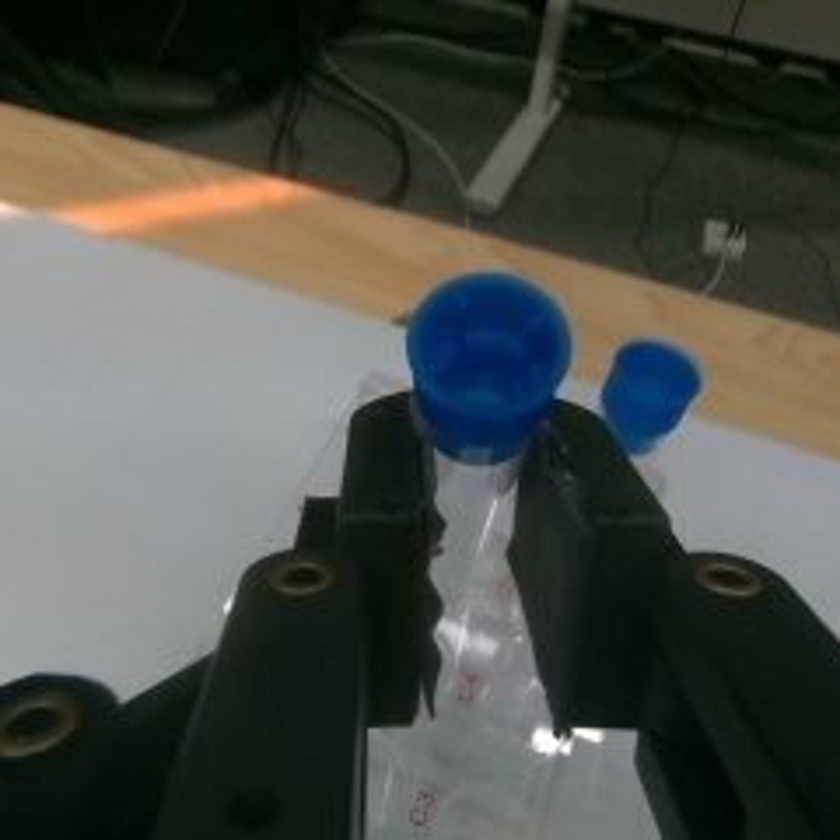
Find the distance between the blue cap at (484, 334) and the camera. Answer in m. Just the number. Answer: 0.07
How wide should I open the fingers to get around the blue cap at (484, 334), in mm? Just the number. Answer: 13
